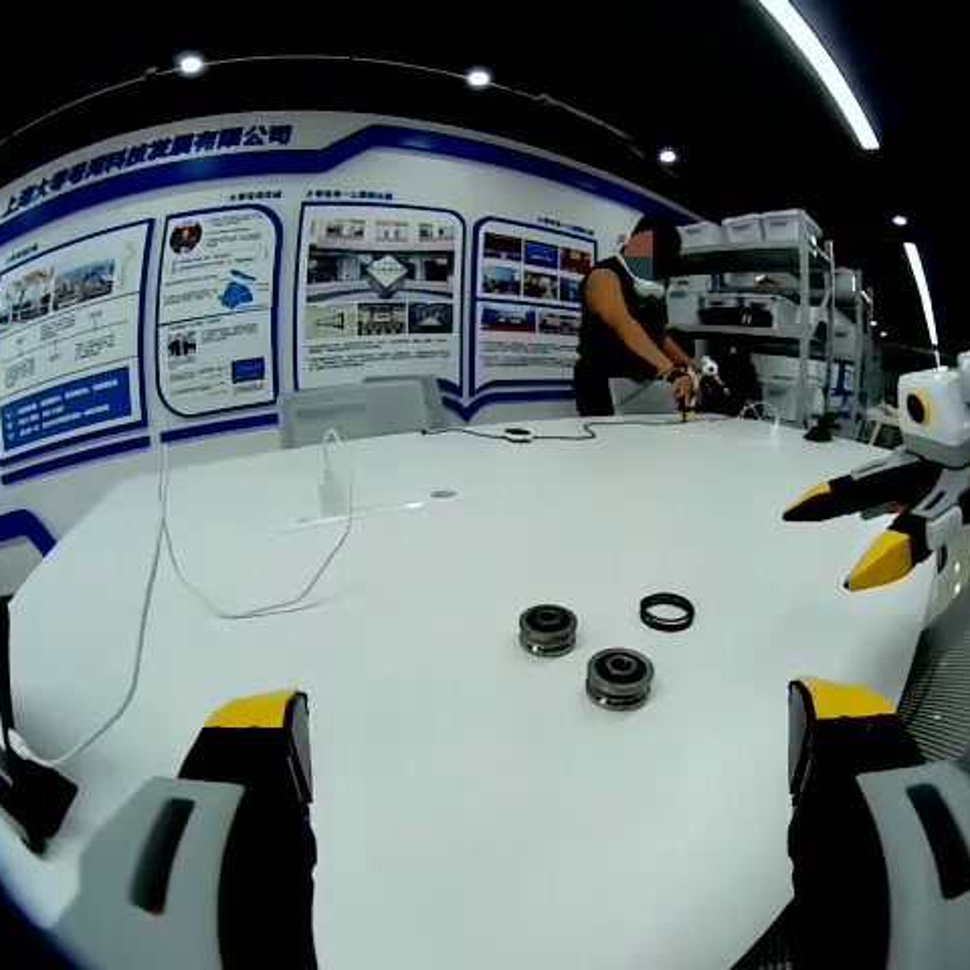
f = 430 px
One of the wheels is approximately 4 centimeters in width.
